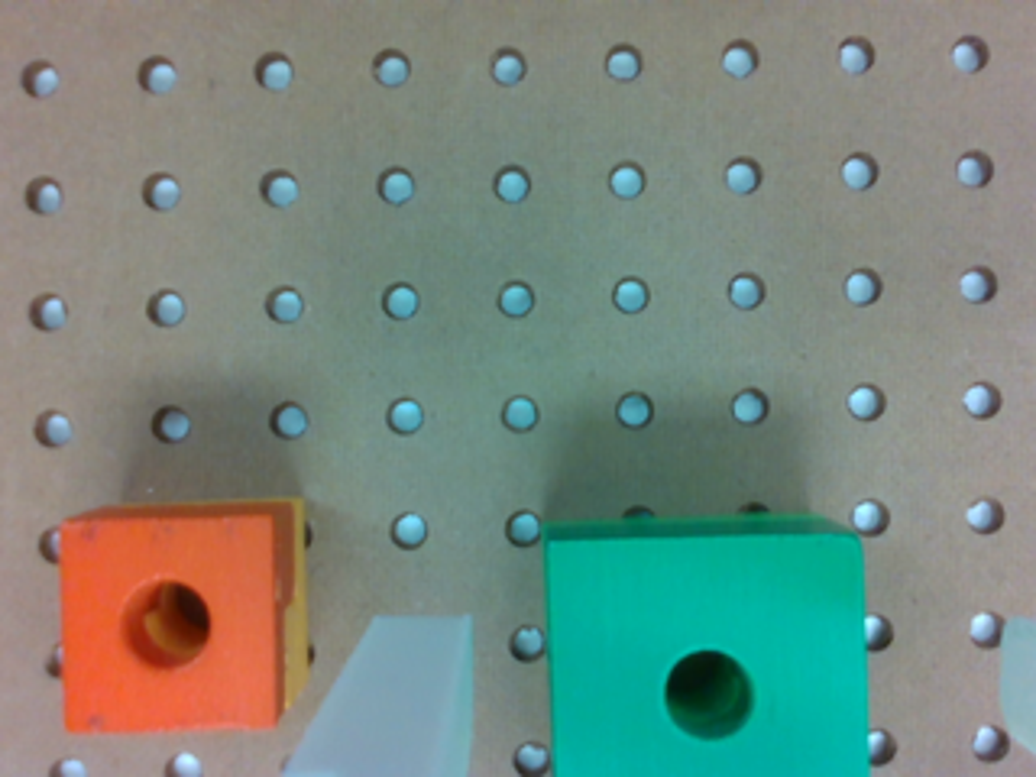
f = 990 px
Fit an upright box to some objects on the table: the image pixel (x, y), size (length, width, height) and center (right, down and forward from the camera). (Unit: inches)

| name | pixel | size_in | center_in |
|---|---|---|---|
| orange block | [176, 616] | [1.6, 1.6, 1.2] | [-2.5, 1.7, 8.0] |

